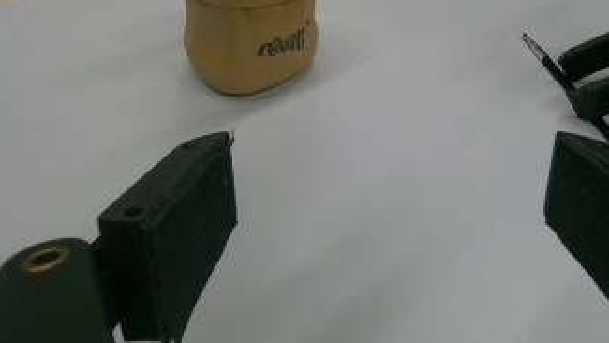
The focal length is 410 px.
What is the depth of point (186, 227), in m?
0.075
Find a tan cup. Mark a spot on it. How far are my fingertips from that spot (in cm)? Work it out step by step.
Where the fingertips would meet: pixel (383, 157), depth ≈ 11.4 cm
Tan cup: pixel (250, 10), depth ≈ 21.8 cm
Forward = object depth - fingertip depth = 21.8 - 11.4 = 10.4 cm
Right of the fingertips ≈ -6.3 cm
Down from the fingertips ≈ -7.2 cm
Total distance = sqrt(forward^2 + right^2 + down^2) = sqrt(10.4^2 + (-6.3)^2 + (-7.2)^2) = 14.1 cm
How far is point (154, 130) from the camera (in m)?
0.229
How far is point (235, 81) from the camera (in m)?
0.243
